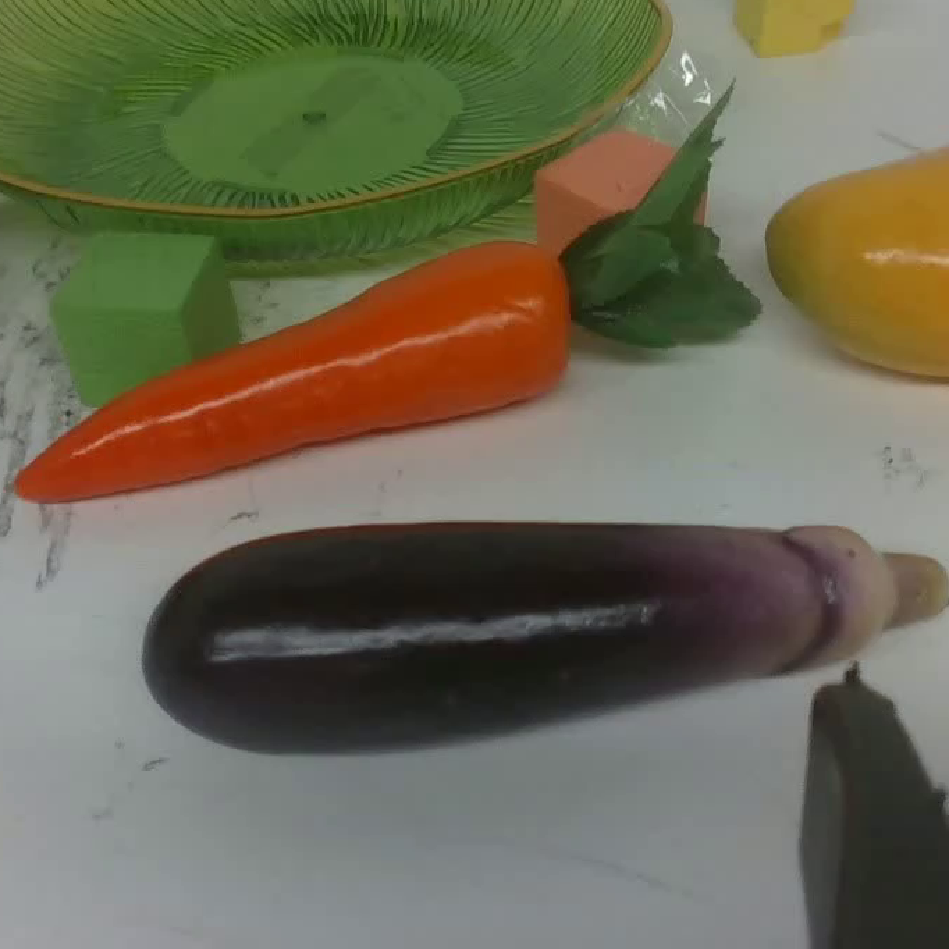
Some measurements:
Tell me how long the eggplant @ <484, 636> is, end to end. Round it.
17 cm

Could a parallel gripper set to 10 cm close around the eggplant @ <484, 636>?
yes

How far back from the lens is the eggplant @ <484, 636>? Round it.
24 cm

